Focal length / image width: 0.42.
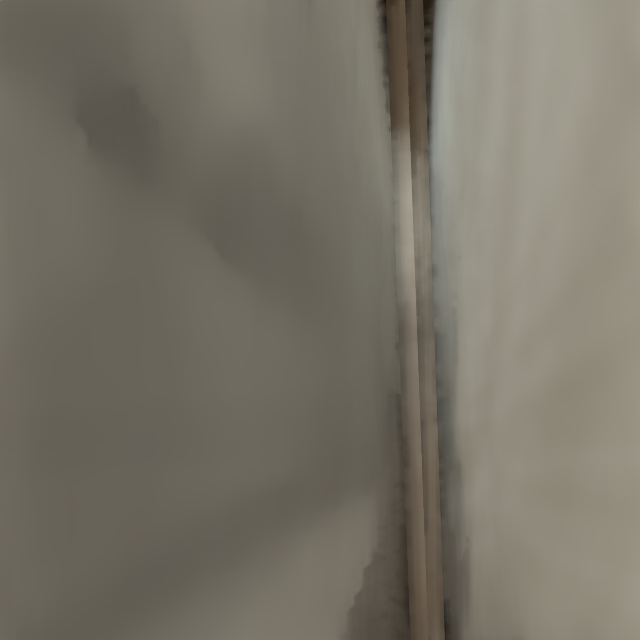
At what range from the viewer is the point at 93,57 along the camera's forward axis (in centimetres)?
5.1

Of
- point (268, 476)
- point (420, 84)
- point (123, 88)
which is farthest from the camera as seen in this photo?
point (420, 84)

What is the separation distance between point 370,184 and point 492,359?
11.03 inches

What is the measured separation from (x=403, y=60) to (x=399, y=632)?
4.344 feet

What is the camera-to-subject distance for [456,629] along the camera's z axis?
516mm

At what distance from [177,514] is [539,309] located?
141 millimetres

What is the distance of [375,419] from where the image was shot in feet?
1.14

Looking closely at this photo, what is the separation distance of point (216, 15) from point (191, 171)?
53mm

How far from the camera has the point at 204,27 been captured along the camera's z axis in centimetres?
7.9

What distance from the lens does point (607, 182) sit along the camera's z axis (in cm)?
7.3

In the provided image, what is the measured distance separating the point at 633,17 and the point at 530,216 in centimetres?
6.7

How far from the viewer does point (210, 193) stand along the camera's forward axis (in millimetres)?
79

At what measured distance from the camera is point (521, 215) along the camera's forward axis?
0.433 feet

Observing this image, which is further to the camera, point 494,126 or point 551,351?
point 494,126

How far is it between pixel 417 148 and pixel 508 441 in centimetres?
94.1

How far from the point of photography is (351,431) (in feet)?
0.74

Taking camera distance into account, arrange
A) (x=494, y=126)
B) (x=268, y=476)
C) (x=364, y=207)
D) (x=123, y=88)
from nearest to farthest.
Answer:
1. (x=123, y=88)
2. (x=268, y=476)
3. (x=494, y=126)
4. (x=364, y=207)

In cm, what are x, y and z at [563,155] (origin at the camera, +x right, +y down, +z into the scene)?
(8.0, -5.4, 9.4)

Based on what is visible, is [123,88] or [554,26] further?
[554,26]

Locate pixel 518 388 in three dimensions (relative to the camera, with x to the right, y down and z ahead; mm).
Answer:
(101, 35, 145)

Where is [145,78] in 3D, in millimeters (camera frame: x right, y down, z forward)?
(-37, -51, 61)

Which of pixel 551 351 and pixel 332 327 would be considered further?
pixel 332 327

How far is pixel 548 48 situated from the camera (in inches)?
3.98
